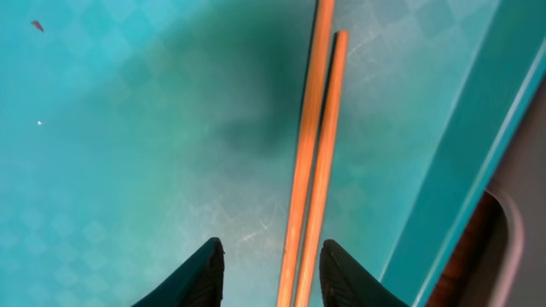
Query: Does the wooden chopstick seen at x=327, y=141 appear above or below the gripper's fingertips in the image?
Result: above
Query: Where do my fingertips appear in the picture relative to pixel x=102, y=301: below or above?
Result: above
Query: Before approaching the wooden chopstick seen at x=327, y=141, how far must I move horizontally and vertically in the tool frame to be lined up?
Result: right 2.4 centimetres; up 2.6 centimetres
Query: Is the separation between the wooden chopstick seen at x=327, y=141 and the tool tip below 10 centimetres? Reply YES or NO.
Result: YES
